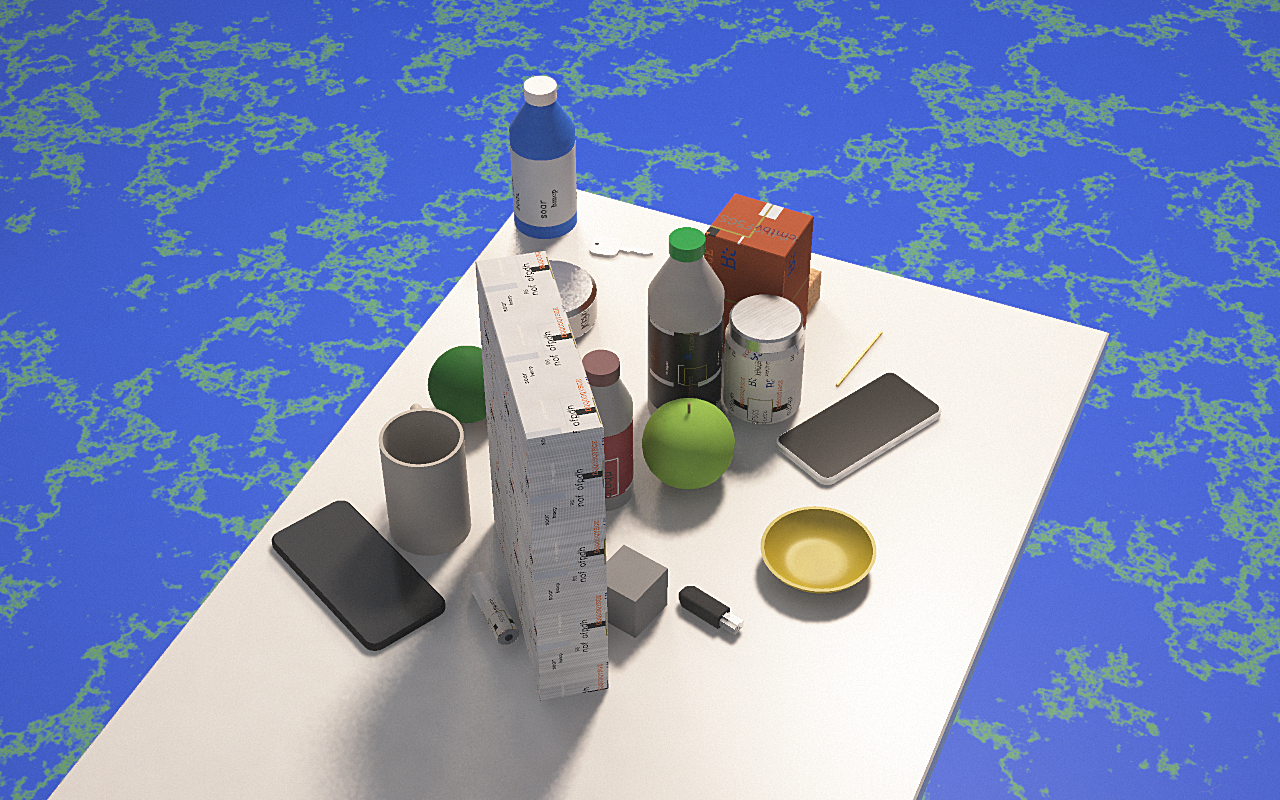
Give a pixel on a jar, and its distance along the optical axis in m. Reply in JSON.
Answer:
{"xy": [763, 359], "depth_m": 1.688}

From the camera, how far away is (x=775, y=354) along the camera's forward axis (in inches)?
66.48

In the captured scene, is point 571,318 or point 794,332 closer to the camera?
point 794,332

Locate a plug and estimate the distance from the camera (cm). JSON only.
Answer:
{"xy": [709, 609], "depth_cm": 157.3}

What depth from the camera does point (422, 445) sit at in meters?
1.638

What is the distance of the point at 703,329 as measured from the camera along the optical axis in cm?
166.7

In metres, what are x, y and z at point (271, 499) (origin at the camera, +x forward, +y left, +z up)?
(2.646, 0.482, -0.130)

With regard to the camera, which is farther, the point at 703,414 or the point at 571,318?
the point at 571,318

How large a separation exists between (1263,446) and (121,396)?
1556mm

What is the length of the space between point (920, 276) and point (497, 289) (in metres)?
1.615

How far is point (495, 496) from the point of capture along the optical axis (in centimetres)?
161.6

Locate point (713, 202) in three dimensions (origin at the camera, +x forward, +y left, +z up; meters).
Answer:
(3.109, -0.113, 0.304)

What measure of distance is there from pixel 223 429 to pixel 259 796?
133.6 cm

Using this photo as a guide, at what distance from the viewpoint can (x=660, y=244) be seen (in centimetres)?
192.7

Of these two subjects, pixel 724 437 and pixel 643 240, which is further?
pixel 643 240

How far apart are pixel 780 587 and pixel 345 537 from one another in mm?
354

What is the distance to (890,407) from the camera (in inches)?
68.85

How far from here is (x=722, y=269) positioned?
68.83 inches

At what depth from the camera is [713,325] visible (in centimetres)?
167.2
